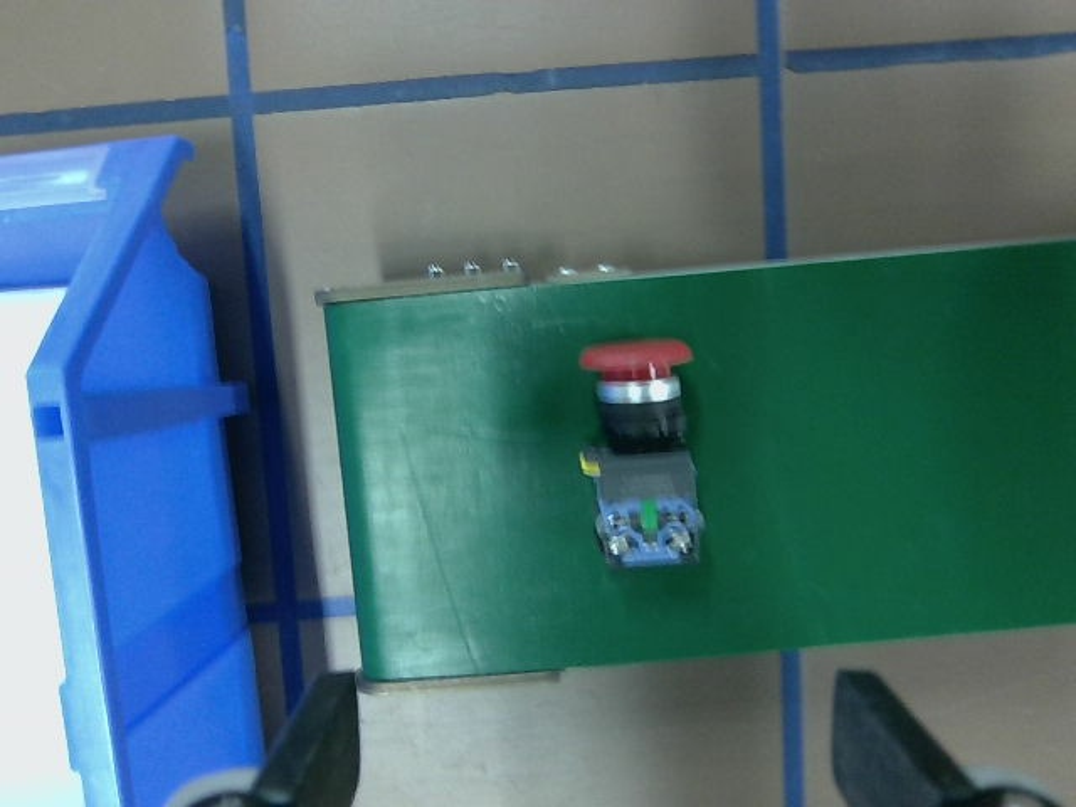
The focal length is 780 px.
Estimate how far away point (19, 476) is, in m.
0.34
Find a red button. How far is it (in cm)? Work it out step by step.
Location: (644, 360)
Edge pixels: (580, 364), (691, 356)
Apparent size = √((691 − 580)² + (364 − 356)²) = 111 px
True size ≈ 4.2 cm
Distance from the camera = focal length × true size / apparent size = 780 × 4.2 / 111 = 29.5 cm
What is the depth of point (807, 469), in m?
0.30
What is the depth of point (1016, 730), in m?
0.37
